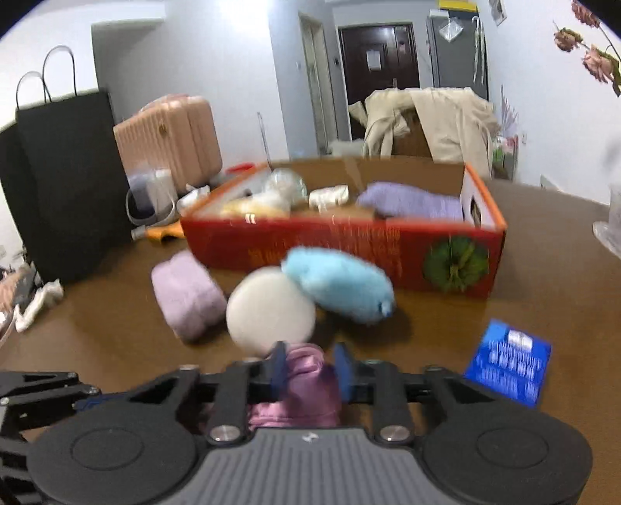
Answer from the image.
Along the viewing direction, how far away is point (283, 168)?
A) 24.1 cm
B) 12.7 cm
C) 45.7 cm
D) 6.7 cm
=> C
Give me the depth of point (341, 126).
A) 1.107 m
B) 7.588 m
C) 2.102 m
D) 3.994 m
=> D
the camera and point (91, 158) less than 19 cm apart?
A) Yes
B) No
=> B
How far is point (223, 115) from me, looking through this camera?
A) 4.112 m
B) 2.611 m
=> B
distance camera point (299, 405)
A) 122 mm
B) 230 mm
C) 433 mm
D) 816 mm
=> A
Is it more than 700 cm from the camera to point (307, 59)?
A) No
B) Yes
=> A
